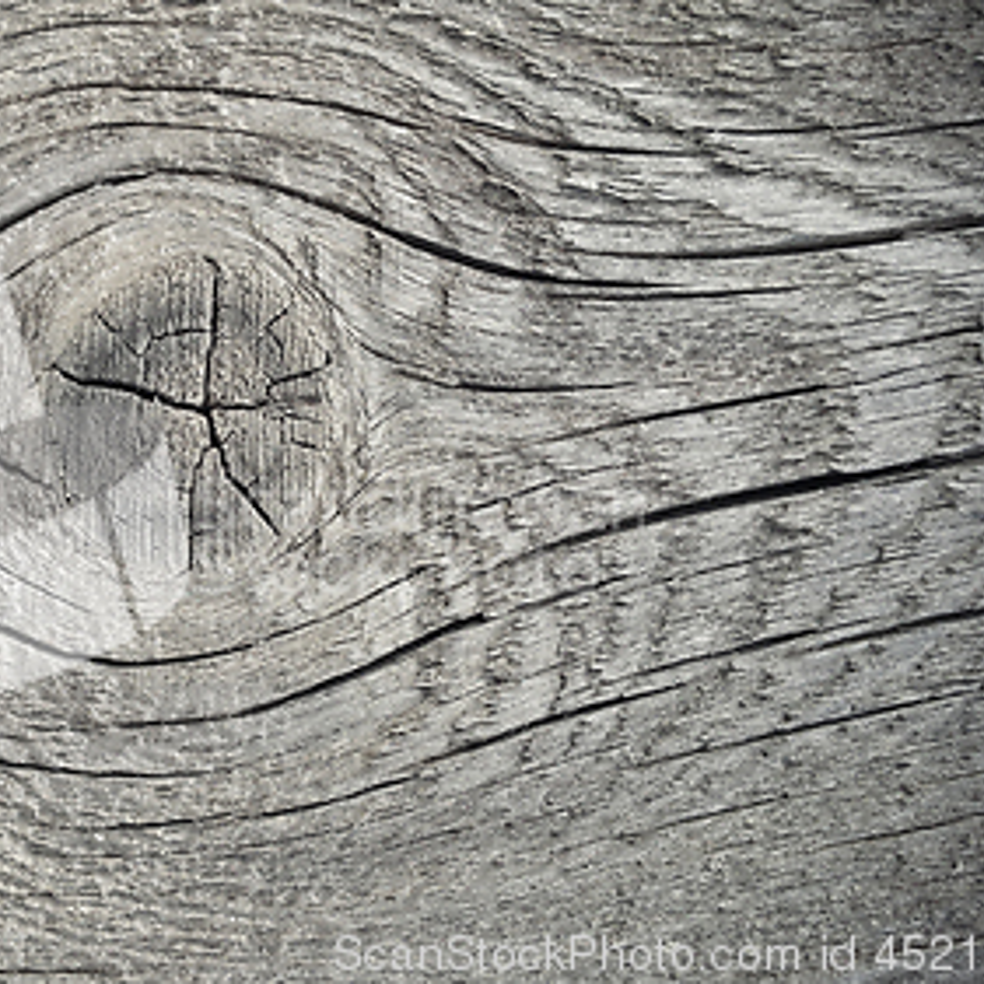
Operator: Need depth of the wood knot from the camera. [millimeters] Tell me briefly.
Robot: 205 mm.
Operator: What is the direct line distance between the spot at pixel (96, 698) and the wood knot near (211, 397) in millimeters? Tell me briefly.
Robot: Best guess: 36 mm.
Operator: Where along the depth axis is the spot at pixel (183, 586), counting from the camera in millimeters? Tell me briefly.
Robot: I'd say 211 mm.
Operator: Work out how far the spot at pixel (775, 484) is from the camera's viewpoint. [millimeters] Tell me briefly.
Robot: Estimated at 214 mm.
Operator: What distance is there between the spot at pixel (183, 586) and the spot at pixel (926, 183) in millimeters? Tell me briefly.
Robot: 86 mm
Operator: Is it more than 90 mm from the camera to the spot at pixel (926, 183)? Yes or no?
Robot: yes
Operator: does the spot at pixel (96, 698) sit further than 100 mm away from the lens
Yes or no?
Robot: yes
